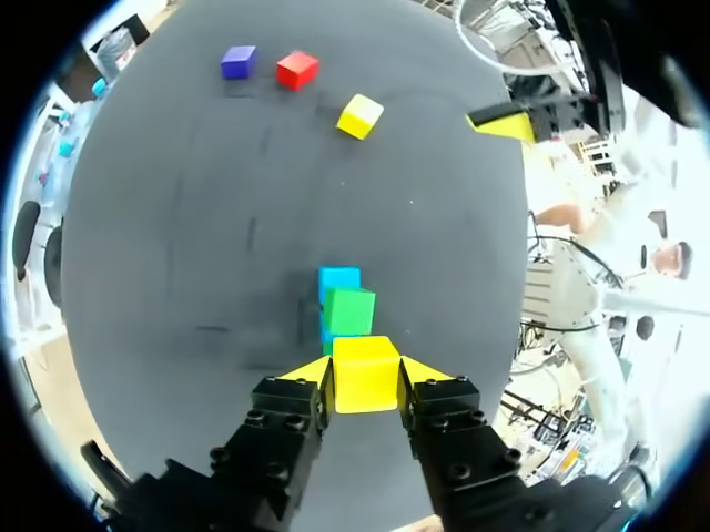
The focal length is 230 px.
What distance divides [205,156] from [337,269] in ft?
0.555

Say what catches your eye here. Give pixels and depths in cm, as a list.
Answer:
- green cube (350,313): 15.7 cm

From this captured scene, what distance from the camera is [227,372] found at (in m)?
0.181

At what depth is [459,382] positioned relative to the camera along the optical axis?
0.235ft

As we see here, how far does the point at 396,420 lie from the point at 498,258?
0.828 ft

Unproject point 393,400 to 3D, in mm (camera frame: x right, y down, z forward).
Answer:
(14, 64, 102)

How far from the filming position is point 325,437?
216 mm

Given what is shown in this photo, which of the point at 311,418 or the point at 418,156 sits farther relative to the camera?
the point at 418,156

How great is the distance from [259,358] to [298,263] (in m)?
0.098

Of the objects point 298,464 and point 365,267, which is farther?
point 365,267

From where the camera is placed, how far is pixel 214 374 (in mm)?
176

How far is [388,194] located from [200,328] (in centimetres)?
22.6

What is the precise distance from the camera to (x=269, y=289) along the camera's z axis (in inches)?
7.60

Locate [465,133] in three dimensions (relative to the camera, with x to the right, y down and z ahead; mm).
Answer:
(138, -189, 260)

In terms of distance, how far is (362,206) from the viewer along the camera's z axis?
0.217m

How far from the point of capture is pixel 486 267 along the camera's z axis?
0.908ft

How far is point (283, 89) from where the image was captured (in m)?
0.181

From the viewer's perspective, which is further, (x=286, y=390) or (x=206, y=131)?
(x=206, y=131)
